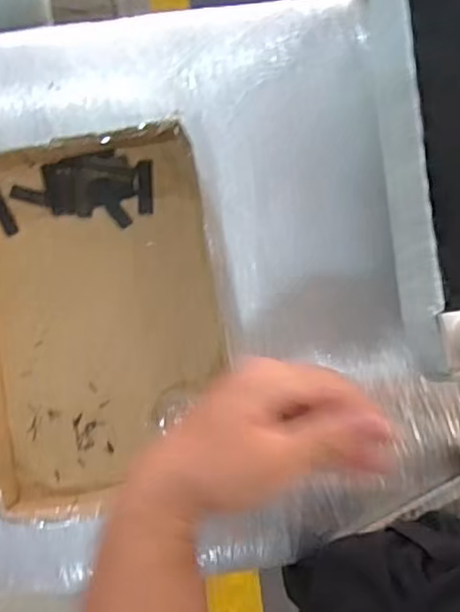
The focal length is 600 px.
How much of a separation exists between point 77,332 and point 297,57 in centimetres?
38.3

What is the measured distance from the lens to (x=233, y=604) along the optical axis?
1327 mm

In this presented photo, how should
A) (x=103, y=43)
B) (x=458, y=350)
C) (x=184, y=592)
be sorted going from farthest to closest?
1. (x=103, y=43)
2. (x=458, y=350)
3. (x=184, y=592)

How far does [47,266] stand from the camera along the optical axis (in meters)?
0.617

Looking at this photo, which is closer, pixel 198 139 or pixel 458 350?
pixel 458 350

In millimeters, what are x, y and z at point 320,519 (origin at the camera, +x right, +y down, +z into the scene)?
(92, 216, 630)

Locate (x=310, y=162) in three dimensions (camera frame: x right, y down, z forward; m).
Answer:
(0.087, -0.154, 0.639)

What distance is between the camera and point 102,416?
0.612 meters

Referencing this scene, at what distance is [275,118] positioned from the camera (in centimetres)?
64.3

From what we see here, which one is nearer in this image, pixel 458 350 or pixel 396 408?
pixel 458 350

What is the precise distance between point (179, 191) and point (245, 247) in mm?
90

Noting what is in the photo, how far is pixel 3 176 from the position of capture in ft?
2.016

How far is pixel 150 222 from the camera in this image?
61.9 centimetres

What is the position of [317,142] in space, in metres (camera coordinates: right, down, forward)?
(0.094, -0.176, 0.640)

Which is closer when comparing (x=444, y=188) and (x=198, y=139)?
(x=444, y=188)

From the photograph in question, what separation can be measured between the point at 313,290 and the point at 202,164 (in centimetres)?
17.6

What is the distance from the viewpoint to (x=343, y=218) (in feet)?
2.069

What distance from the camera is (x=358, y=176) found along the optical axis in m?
0.629

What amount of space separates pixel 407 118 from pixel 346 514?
1.286 ft

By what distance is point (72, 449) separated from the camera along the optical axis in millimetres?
608

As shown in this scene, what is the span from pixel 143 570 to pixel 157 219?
0.367 meters

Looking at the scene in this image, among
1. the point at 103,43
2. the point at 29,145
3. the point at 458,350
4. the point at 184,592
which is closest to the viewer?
the point at 184,592

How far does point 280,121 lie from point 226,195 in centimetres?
10.3
